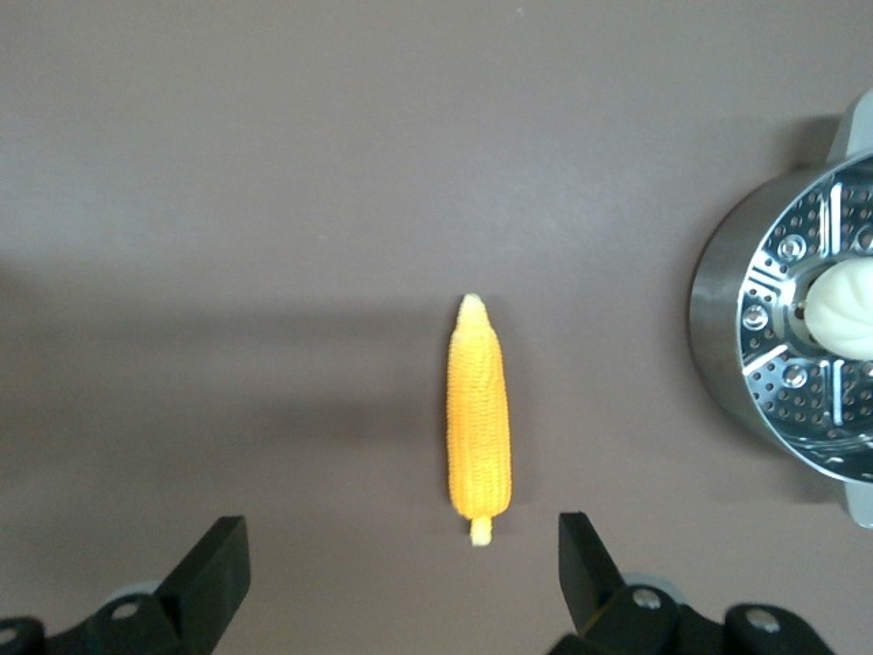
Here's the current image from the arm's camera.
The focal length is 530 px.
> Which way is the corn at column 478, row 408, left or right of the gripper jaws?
Right, judging by the image.
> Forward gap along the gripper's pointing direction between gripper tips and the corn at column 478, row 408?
9.7 in more.
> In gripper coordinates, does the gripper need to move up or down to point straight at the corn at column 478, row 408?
Move down.
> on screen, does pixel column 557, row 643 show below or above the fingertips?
In the image, pixel column 557, row 643 is below the fingertips.
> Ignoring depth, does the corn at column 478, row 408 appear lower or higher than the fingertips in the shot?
In the shot, the corn at column 478, row 408 appears higher than the fingertips.
